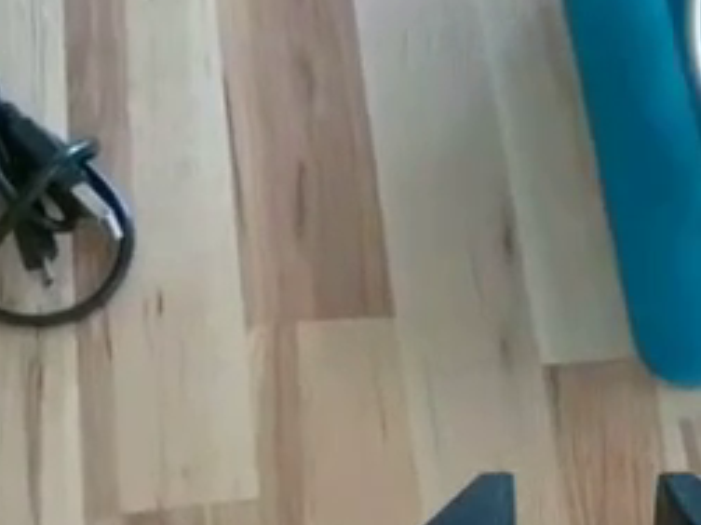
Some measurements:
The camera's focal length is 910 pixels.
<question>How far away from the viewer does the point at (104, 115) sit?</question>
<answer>28.7 cm</answer>
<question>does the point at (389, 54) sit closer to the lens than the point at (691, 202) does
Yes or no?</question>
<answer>No</answer>
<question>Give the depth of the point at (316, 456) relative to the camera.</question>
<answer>25.6 cm</answer>
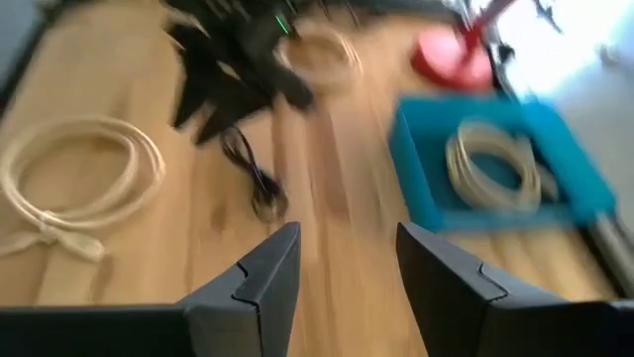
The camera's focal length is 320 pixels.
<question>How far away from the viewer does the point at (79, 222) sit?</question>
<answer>31.7 cm</answer>
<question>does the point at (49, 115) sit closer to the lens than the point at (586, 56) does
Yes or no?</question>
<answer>Yes</answer>
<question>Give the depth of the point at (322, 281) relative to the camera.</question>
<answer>34.2 cm</answer>
